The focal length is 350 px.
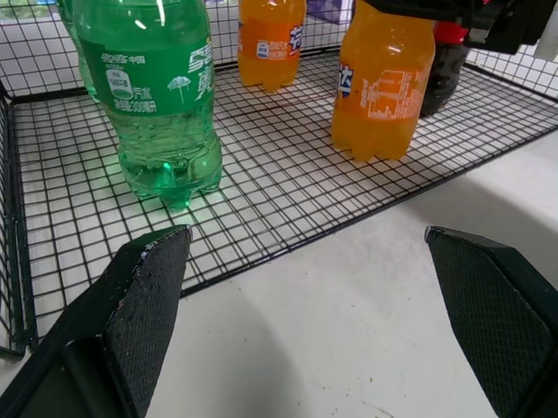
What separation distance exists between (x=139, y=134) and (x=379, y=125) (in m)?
0.16

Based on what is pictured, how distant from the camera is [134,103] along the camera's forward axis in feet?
0.55

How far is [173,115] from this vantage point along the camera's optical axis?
17.6 centimetres

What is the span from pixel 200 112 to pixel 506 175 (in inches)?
9.06

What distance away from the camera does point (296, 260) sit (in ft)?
0.62

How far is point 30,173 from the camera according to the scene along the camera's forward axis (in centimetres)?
23.6

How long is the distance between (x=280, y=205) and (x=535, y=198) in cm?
18.3

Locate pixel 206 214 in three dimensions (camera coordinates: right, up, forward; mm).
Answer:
(-45, -3, 215)

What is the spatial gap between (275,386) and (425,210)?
149 millimetres

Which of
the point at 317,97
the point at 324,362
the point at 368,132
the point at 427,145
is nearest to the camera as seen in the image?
the point at 324,362

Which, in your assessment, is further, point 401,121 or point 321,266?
point 401,121

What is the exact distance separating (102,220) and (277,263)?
0.11m

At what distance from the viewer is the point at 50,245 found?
191 mm

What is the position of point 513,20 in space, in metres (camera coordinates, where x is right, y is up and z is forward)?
(0.107, 0.087, 0.155)

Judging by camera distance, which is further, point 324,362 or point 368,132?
point 368,132

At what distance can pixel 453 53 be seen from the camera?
28.4 cm

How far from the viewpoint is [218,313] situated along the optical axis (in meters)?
0.16

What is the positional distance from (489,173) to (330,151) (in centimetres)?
12.2

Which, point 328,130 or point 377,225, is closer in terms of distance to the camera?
point 377,225

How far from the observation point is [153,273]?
0.246 feet

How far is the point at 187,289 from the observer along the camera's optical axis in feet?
0.57

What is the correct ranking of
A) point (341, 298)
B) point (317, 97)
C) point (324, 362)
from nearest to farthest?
point (324, 362) < point (341, 298) < point (317, 97)

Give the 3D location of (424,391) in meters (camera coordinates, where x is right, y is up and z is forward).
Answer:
(0.060, -0.075, 0.141)
